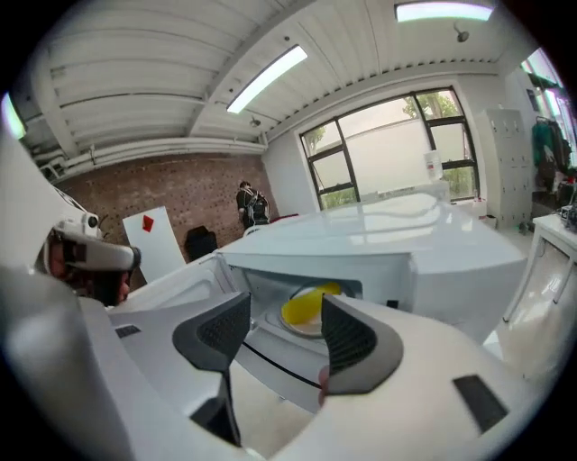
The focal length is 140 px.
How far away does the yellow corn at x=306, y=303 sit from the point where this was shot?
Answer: 0.9 feet
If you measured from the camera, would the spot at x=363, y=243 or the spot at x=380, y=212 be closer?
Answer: the spot at x=363, y=243
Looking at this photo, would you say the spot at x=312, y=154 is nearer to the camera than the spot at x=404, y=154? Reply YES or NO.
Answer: NO
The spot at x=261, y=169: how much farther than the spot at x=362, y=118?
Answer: 4.6 feet
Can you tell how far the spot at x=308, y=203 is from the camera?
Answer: 10.5 feet
